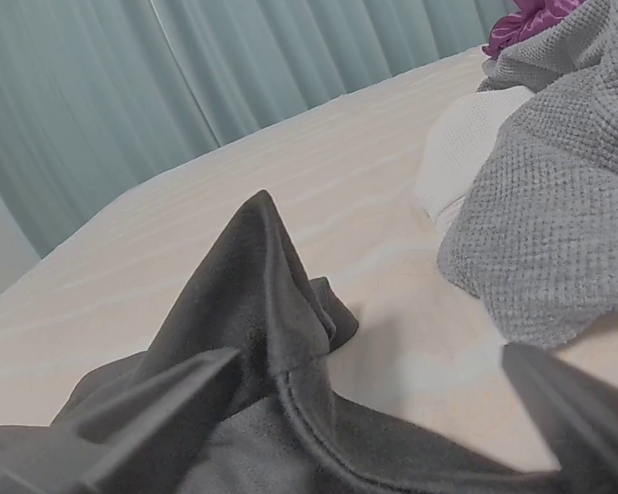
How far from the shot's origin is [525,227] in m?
0.096

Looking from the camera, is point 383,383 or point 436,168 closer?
point 383,383

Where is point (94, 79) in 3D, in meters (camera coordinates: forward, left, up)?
(1.315, 1.036, 0.726)

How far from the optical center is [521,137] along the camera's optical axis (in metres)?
0.111

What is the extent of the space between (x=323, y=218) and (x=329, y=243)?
1.67 inches

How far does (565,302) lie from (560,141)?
5.9cm

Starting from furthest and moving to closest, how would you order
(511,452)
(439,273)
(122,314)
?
(122,314) → (439,273) → (511,452)

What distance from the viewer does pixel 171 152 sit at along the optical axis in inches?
56.96

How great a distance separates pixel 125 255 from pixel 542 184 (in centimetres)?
46.8

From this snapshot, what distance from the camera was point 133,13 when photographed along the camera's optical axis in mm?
1130

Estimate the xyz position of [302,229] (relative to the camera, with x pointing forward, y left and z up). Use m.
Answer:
(0.257, 0.005, 0.013)

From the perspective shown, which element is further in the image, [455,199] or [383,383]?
[455,199]

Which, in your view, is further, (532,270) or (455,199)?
(455,199)

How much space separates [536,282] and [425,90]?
1.776ft

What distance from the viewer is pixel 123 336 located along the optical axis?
0.234 metres

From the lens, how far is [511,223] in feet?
0.332

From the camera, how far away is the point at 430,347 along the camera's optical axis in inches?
4.70

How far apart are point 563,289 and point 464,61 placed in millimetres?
773

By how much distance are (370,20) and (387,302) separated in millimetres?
1259

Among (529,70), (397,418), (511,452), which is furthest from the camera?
(529,70)

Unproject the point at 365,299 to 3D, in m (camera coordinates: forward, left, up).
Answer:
(0.158, -0.027, -0.025)

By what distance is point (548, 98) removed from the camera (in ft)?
0.371

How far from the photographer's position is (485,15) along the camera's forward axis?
3.258 ft
